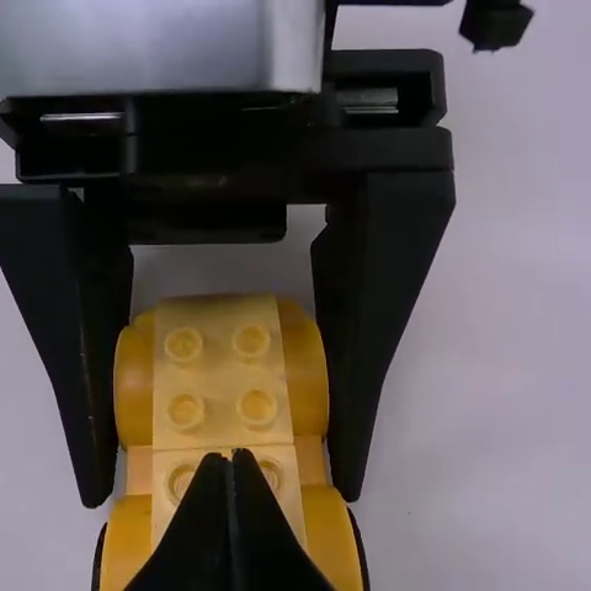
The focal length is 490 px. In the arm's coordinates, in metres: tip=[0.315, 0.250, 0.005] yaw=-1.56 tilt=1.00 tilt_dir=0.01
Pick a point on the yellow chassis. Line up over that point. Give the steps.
Yellow chassis: at (222, 384)
Spot straight below the gripper: (228, 511)
Gap right in the image ≈ -0.001 m
Gap up in the image ≈ 0.020 m
Image right, in the arm's axes = (cos(yaw), sin(yaw)) = (cos(-1.56), sin(-1.56)) = (0.011, -1.000)
Image up, in the arm's axes = (-sin(yaw), cos(yaw)) = (1.000, 0.011)
Move = gap right × image right + gap up × image up = -0.001 × (0.011, -1.000) + 0.020 × (1.000, 0.011) = (0.020, 0.001) m
Target = tip + move = (0.315, 0.250) + (0.020, 0.001) = (0.335, 0.251) m
Distance to move = √(0.020² + 0.001²) = 0.02002 m
Lined up to begin with (within 0.02 m)? 0.02002 ≥ 0.02, so no
